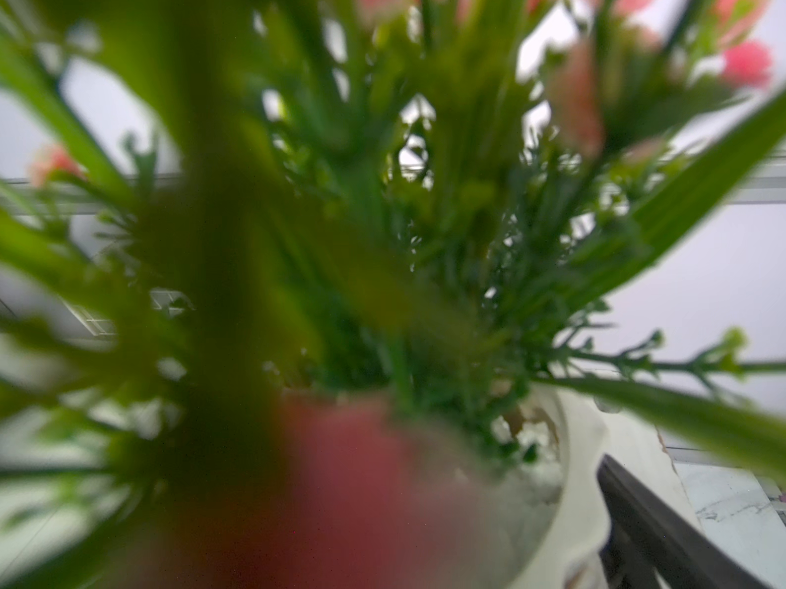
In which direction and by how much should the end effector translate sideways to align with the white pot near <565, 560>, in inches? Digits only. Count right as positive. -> +1.1
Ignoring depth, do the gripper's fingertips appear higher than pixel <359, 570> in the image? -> yes
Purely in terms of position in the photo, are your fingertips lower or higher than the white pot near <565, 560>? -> higher
